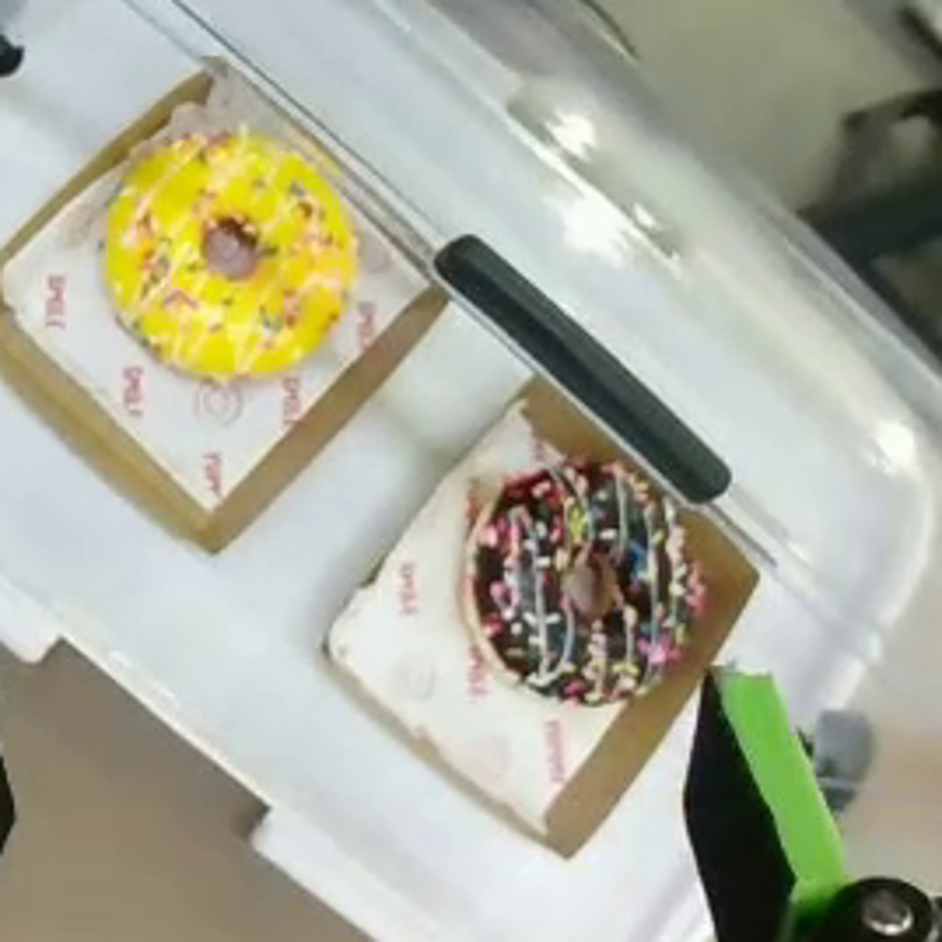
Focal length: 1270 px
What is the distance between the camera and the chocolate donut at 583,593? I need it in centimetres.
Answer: It's 46.2 centimetres away.
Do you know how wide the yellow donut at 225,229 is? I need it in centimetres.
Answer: Somewhere near 9.2 centimetres.
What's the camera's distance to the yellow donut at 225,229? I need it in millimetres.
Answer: Depth: 472 millimetres.
